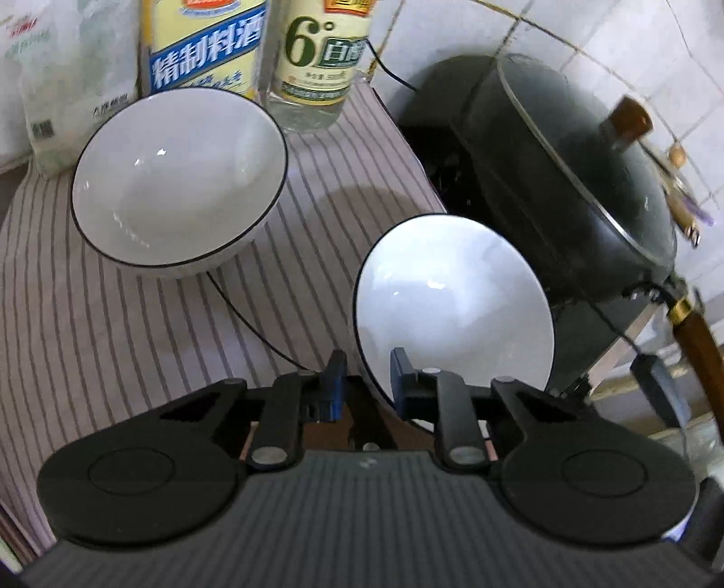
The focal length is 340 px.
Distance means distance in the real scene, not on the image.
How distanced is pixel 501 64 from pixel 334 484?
13.08 inches

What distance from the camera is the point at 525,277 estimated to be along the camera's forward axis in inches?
7.32

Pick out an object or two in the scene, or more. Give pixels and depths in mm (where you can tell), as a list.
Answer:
- black lidded pot (565, 180): 200 mm
- white packet (68, 81)
- black cord (248, 324)

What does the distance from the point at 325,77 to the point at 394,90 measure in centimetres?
14.3

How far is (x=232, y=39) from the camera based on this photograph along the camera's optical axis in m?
0.14

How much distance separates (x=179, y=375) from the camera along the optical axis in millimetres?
153

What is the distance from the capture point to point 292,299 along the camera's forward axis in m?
0.19

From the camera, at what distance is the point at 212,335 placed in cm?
16.7

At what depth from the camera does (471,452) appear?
0.06 metres

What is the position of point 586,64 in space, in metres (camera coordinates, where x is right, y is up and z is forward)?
(0.343, 0.341, 0.358)

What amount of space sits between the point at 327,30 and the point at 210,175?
0.12 meters

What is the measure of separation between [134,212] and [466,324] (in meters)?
0.21

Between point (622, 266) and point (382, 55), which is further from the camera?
point (382, 55)

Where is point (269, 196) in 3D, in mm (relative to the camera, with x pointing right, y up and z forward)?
(-48, 43, 161)

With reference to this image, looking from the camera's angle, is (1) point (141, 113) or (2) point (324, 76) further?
(2) point (324, 76)

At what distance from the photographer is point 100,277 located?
153 mm

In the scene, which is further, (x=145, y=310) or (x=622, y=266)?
(x=622, y=266)

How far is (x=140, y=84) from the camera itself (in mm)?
158
